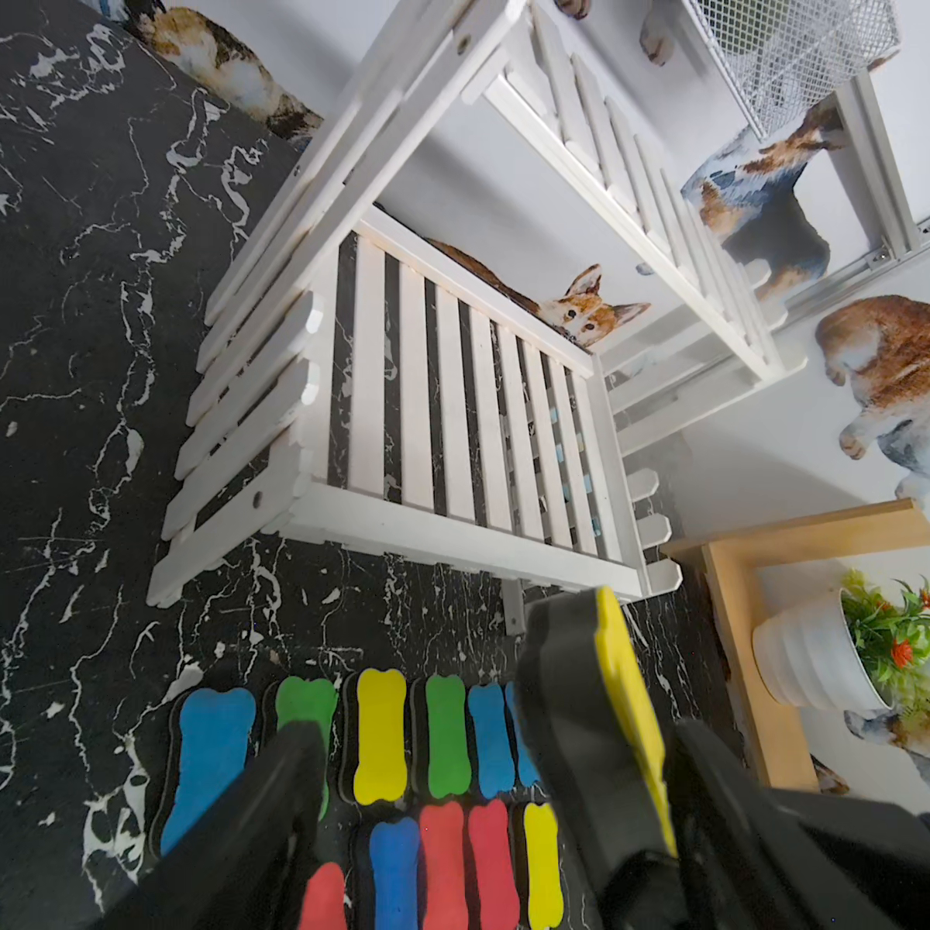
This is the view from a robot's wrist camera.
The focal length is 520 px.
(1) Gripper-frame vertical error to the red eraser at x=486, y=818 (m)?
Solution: 0.287 metres down
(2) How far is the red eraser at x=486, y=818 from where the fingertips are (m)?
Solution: about 0.326 metres
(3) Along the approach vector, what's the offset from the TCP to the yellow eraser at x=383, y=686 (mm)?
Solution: about 179 millimetres
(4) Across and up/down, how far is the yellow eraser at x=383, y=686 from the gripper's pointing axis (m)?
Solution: 0.076 metres to the left, 0.194 metres down
